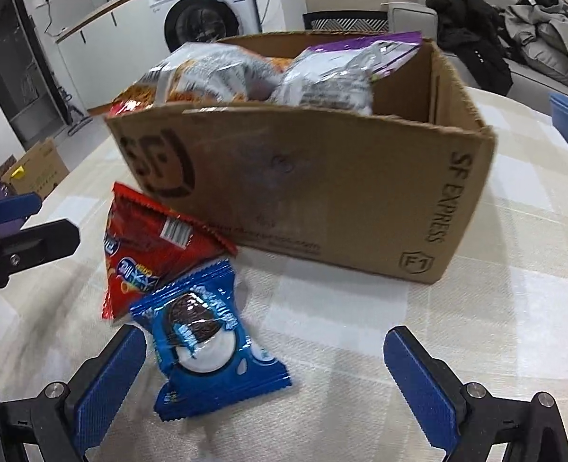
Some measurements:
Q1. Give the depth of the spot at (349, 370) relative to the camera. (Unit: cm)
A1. about 13.7 centimetres

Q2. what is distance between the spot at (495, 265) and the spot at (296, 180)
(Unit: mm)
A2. about 153 millimetres

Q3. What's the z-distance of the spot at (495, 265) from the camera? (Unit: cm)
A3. about 16.4 centimetres

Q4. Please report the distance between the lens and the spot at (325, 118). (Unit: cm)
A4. about 10.6 centimetres

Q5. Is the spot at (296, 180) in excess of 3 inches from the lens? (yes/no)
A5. yes

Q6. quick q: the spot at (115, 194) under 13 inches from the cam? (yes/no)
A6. yes

